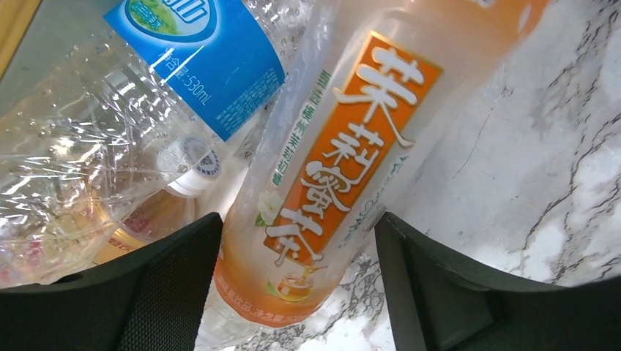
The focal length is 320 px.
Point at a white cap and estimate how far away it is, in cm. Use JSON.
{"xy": [192, 183], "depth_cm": 16.5}
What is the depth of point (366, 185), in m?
0.100
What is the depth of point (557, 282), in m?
0.154
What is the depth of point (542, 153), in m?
0.149
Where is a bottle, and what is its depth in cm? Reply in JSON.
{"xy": [395, 56], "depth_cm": 8.2}
